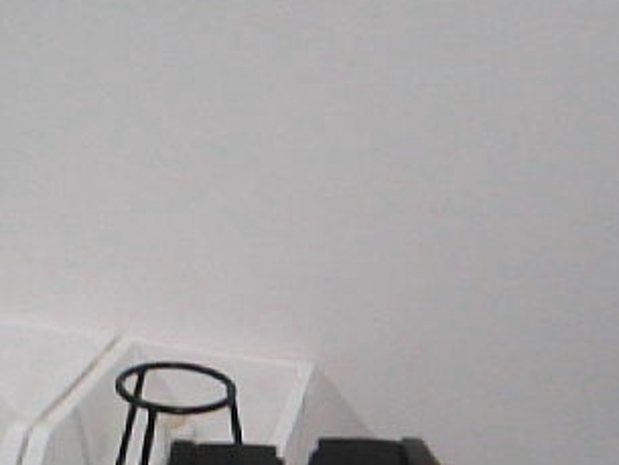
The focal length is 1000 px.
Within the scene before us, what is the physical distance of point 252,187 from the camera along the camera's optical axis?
757 mm

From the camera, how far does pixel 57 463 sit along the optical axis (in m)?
0.63

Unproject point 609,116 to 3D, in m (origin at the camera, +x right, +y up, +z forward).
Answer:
(0.211, 0.082, 0.716)

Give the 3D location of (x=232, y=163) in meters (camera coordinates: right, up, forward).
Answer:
(-0.059, 0.052, 0.755)

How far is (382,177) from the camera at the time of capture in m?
0.74

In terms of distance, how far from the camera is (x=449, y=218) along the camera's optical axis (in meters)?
0.74

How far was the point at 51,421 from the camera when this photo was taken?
2.071 feet

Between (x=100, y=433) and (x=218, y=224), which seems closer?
(x=100, y=433)

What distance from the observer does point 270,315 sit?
2.550ft

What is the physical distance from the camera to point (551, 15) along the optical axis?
706mm

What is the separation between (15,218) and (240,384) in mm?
220

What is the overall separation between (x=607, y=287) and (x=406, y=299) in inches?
5.77

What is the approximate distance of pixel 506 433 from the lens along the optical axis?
77.5 centimetres

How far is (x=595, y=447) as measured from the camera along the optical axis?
2.523 feet

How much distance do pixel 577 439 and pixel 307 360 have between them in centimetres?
21.4

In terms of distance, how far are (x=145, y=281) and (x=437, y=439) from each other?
0.851ft

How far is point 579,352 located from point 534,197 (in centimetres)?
12.3

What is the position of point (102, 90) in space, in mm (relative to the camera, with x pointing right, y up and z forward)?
(-156, 107, 754)

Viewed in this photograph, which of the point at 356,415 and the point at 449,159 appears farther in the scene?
the point at 356,415

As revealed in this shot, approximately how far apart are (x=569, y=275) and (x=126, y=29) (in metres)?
0.37
